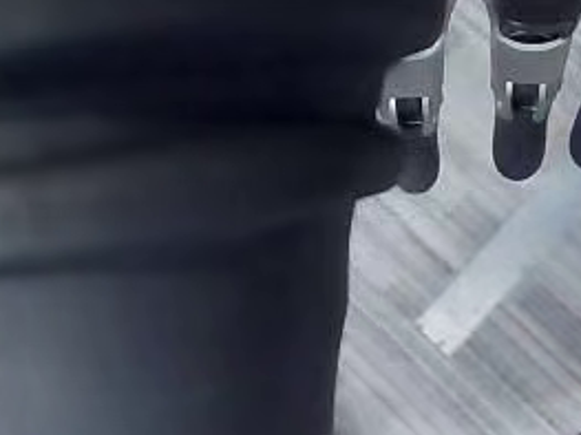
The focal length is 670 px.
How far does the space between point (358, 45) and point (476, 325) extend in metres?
0.547

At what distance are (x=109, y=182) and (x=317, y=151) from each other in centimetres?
1.6

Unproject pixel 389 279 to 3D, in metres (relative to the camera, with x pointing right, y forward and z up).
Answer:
(0.091, 0.618, -0.056)

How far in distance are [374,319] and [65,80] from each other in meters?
0.580

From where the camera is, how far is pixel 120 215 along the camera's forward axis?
5.3cm

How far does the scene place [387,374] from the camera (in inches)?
23.62

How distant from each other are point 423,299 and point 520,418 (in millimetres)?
139

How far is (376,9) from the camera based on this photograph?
61 millimetres

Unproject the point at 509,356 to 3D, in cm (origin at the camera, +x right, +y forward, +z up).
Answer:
(18.9, 55.5, -11.9)

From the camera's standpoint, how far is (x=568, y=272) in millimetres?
548

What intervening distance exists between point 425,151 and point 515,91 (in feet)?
0.091

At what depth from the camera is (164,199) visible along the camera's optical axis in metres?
0.054

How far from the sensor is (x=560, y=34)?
5.31 inches

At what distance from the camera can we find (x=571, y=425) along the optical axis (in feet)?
1.703

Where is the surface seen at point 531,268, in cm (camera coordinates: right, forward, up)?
(21.0, 56.3, -4.2)

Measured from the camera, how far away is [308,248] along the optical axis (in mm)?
61

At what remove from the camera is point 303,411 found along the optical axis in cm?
6.3
